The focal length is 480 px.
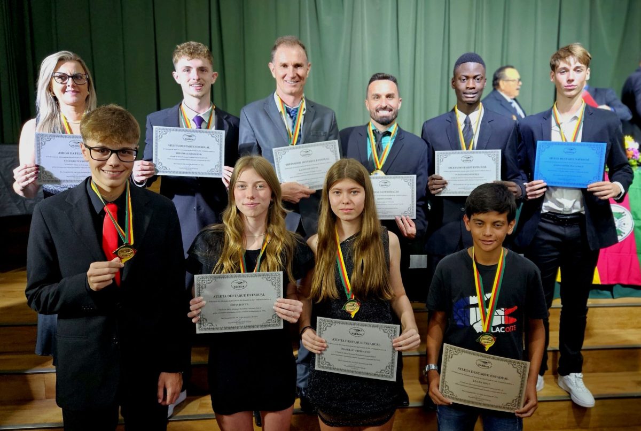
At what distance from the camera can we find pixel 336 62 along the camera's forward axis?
21.3 ft

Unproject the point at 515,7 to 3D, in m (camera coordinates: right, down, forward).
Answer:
(2.70, -2.88, 6.65)

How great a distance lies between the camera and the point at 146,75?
614 centimetres

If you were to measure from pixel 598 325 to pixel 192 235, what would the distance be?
2.92 metres

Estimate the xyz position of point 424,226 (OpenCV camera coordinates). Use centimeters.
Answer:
(55, 6, 256)

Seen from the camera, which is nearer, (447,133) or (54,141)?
(54,141)

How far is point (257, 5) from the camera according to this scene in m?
6.19

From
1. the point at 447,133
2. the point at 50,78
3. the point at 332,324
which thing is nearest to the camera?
the point at 332,324

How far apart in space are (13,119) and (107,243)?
5.21 meters

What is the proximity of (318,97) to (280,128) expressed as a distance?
14.1 ft

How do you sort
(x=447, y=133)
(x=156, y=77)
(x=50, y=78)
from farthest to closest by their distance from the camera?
1. (x=156, y=77)
2. (x=447, y=133)
3. (x=50, y=78)

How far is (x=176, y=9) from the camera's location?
19.9 ft

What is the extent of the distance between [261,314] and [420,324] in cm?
175

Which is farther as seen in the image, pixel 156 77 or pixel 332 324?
pixel 156 77

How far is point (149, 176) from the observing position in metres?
2.32

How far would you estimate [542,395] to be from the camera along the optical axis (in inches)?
110

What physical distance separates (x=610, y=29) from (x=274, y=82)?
4.81 metres

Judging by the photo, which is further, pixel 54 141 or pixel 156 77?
pixel 156 77

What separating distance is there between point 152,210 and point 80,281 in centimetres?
31

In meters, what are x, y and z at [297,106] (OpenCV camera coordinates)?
(-0.12, -0.58, 2.54)

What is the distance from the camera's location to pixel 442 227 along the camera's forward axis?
2645mm

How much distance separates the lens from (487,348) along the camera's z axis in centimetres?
183

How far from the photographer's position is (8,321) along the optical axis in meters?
3.06
